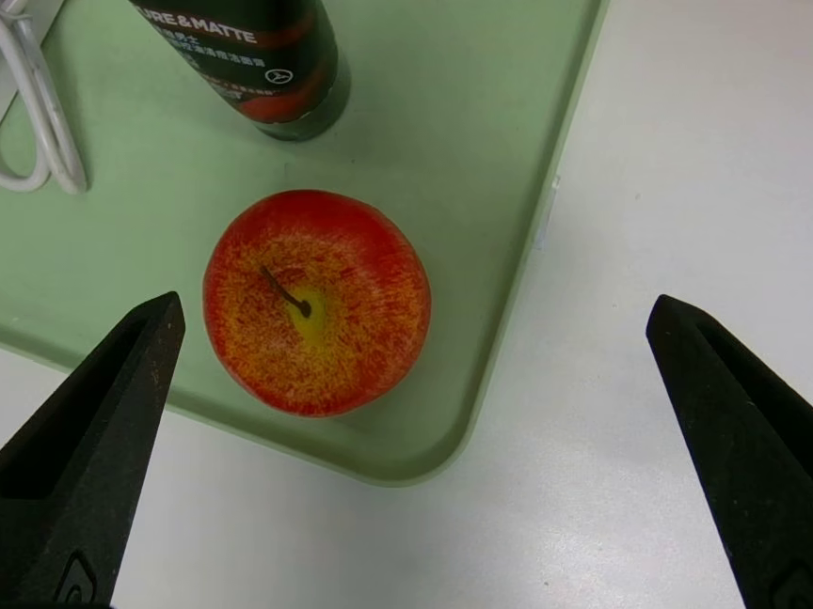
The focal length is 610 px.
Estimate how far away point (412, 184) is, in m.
0.253
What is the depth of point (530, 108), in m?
0.243
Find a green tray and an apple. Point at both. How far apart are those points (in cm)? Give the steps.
Green tray: at (441, 147), depth: about 25.0 cm
Apple: at (315, 289), depth: about 19.4 cm
Gap across the image: about 7.9 cm
Depth gap = 25.0 - 19.4 = 5.6 cm
Straight-line distance = sqrt(gap across the image^2 + depth gap^2) = sqrt(7.9^2 + 5.6^2) = 9.7 cm
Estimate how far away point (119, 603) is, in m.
0.285
